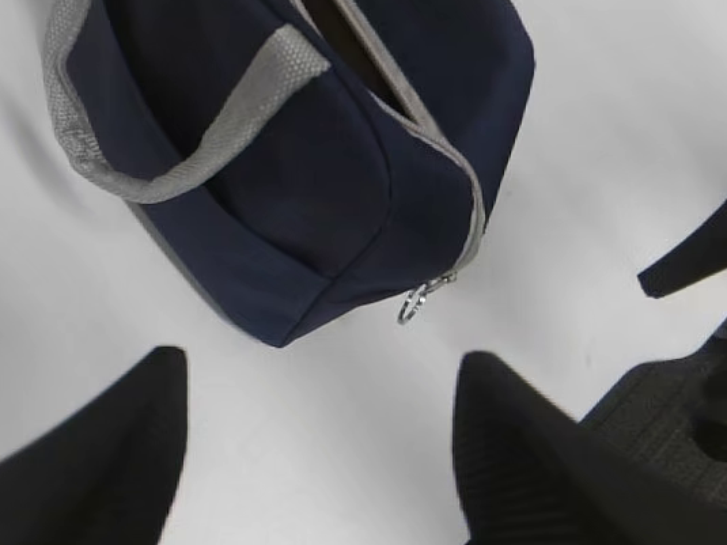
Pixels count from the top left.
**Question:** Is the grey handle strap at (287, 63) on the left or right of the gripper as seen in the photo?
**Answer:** left

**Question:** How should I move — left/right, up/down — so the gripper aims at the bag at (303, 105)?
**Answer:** 0.8cm left, then 3.6cm up

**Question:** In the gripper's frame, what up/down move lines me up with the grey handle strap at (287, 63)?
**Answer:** 5.0cm up

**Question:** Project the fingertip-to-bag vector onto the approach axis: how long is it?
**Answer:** approximately 12.6cm

